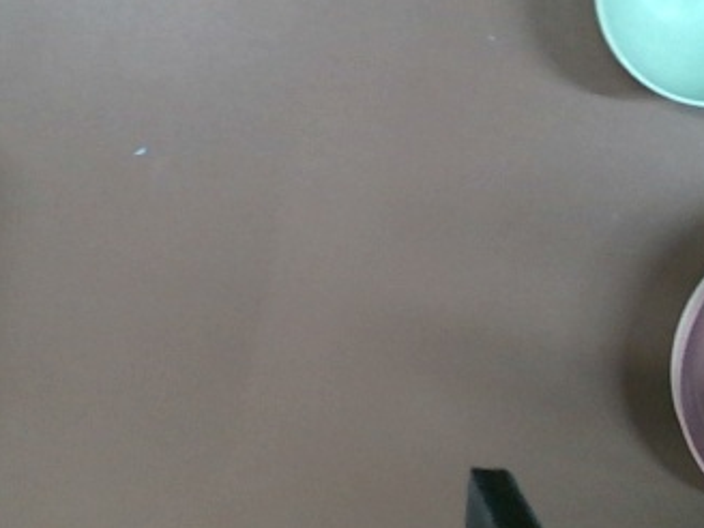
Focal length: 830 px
Can you tell if the spot at pixel (348, 417) is more than 10 inches away from the camera? yes
Can you tell if the spot at pixel (496, 514) is more than 8.5 inches away from the camera? no
Can you tell if the spot at pixel (297, 35) is more than 15 inches away from the camera? yes
Can you tell if the spot at pixel (119, 204) is more than 9.5 inches away from the camera? yes
